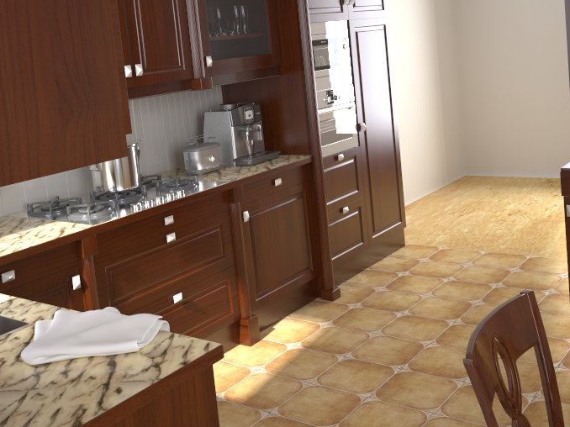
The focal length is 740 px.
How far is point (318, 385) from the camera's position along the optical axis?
3.24 meters

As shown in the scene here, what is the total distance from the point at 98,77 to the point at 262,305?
2583 millimetres

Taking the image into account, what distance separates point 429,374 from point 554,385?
1.86 meters

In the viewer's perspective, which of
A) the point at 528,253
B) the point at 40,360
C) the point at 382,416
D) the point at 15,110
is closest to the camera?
the point at 15,110

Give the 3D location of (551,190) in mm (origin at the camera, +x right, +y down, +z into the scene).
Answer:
(2216, -198, 6273)

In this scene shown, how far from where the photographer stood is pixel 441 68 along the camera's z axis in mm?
6735

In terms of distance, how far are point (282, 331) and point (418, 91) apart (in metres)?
3.23

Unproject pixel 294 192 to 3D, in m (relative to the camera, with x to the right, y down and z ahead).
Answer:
(0.05, -0.12, 3.99)

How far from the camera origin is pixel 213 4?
3556mm

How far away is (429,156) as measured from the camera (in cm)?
659

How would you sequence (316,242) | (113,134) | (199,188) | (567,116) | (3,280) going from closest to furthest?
(113,134) → (3,280) → (199,188) → (316,242) → (567,116)

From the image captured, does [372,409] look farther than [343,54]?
No

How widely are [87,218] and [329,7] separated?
1971 mm

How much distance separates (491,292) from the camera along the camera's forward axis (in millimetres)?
4104

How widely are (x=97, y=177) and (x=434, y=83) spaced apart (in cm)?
410

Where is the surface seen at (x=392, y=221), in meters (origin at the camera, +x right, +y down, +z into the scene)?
(0.69, 0.05, 4.88)

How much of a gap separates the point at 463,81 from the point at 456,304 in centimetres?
359

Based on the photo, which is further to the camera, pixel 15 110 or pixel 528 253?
pixel 528 253

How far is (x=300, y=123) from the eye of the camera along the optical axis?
13.3 feet

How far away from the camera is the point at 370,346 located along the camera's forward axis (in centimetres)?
357

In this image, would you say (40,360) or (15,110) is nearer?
(15,110)

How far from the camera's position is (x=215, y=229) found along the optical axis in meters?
3.50

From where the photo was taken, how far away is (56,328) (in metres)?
1.74
